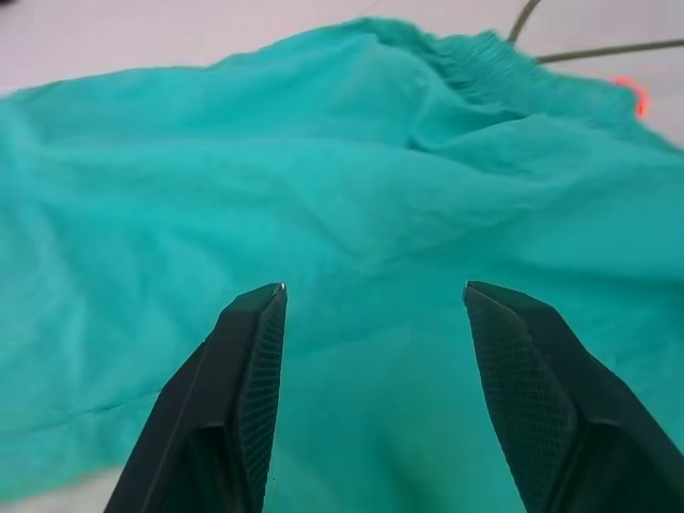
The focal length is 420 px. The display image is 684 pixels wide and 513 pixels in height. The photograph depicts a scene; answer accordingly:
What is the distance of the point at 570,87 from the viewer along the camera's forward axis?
0.221m

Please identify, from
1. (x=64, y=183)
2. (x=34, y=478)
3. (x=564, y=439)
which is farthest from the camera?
(x=64, y=183)

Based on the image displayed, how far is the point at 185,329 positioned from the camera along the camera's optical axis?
0.568 feet

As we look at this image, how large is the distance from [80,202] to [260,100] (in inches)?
4.47

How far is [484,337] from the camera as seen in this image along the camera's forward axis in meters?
0.091

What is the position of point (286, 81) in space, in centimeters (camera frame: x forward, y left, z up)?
(25.6, 3.3, 10.8)

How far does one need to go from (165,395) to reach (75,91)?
0.820 ft

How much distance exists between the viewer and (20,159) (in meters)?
0.211

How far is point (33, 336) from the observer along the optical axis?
172 millimetres

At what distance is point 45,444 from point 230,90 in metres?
0.201

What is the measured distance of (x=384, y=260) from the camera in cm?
16.7

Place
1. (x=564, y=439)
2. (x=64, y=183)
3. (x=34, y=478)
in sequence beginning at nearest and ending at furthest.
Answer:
(x=564, y=439) → (x=34, y=478) → (x=64, y=183)

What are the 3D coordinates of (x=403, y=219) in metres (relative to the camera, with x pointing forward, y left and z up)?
(0.167, -0.024, 0.015)

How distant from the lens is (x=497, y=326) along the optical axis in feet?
0.274

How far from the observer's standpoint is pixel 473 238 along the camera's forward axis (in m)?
0.162

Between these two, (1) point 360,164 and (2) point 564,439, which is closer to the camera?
(2) point 564,439

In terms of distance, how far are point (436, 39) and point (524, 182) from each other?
5.69 inches

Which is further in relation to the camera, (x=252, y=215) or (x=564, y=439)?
(x=252, y=215)

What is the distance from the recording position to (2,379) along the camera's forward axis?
0.161 metres

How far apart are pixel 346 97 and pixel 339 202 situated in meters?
0.099

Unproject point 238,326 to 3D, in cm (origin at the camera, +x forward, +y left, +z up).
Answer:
(7.6, 1.9, -1.2)

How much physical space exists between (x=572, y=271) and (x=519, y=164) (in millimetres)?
49

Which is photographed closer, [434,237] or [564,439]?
[564,439]
